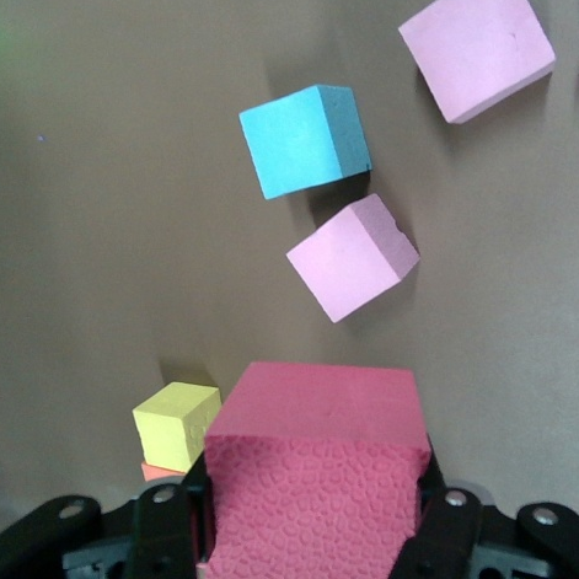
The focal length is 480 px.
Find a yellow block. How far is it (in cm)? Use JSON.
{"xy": [173, 419], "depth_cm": 43.4}
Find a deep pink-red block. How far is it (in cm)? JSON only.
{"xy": [319, 449], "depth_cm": 12.5}
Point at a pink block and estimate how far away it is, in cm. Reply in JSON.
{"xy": [477, 43], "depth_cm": 25.1}
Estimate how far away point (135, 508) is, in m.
0.11
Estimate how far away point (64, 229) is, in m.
0.49
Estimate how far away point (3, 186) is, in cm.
50.2
